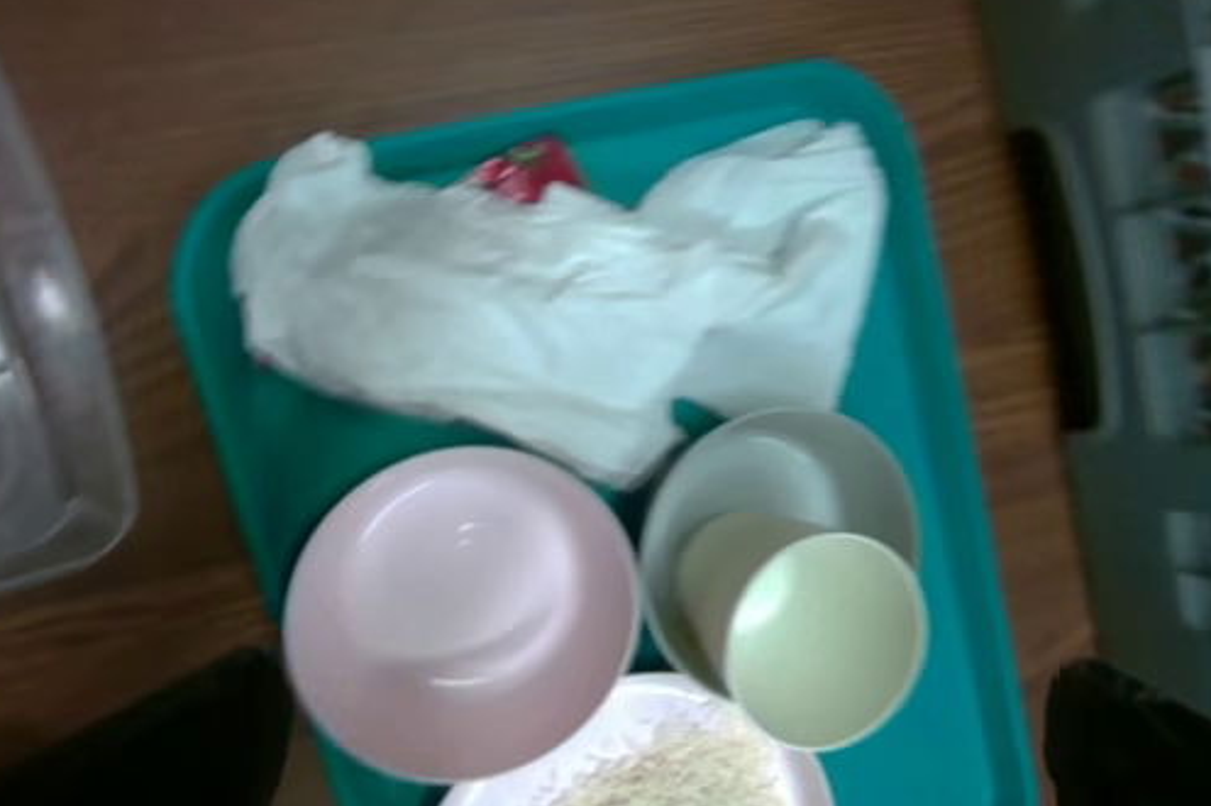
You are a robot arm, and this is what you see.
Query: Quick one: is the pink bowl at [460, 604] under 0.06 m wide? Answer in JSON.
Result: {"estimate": false}
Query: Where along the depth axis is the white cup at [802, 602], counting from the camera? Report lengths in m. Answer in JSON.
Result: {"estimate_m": 0.296}
